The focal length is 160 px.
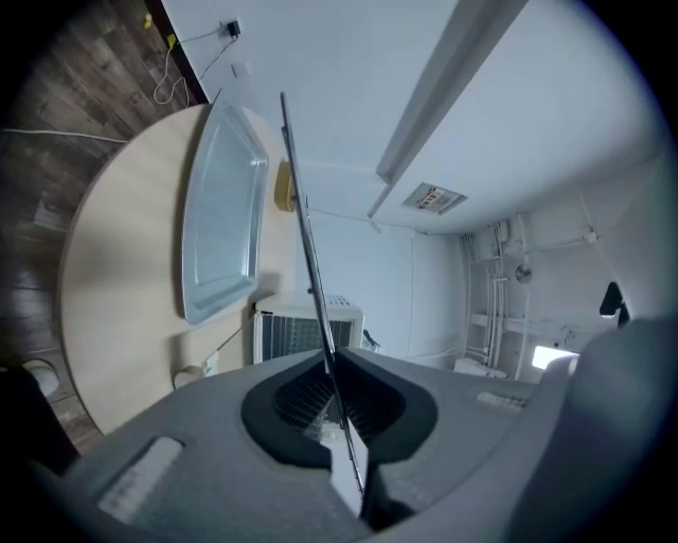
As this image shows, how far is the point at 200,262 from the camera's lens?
18.3 cm

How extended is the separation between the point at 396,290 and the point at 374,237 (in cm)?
74.1

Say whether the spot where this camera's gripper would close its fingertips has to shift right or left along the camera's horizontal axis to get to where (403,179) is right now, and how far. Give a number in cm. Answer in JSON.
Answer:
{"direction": "right", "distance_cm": 55.3}

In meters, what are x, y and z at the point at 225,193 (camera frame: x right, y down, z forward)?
(-0.180, -0.125, 0.220)

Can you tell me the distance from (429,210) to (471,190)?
54.9cm

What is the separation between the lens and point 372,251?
6.513ft

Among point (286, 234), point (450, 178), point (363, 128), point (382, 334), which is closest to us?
point (286, 234)

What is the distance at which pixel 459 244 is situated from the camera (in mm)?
2116

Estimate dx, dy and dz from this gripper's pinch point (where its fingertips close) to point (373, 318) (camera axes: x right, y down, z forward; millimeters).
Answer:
(468, 554, 1799)

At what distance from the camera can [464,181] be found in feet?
3.35

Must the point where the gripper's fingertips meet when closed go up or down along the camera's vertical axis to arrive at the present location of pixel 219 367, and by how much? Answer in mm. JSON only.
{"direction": "down", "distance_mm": 122}

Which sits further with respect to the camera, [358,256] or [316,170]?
[358,256]

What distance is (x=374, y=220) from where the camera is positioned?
1.96m

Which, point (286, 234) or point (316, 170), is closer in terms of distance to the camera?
point (286, 234)

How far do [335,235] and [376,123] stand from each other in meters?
1.28

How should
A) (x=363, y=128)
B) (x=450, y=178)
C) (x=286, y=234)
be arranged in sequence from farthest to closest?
(x=450, y=178)
(x=363, y=128)
(x=286, y=234)

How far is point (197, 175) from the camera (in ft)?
0.49

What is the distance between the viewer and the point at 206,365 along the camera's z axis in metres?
0.19

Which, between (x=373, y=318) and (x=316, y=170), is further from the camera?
(x=373, y=318)

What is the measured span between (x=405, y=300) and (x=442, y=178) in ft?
4.81

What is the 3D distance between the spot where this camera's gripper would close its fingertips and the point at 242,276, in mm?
285

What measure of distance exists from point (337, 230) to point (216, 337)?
183.9cm

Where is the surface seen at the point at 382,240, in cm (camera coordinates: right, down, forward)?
(62.3, -38.3, 201.5)

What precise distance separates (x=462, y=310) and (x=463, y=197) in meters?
1.65

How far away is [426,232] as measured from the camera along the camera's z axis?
210.7 centimetres

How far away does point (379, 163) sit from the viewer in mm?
1201

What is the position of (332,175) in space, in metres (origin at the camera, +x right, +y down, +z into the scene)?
(-0.025, -0.850, 1.328)
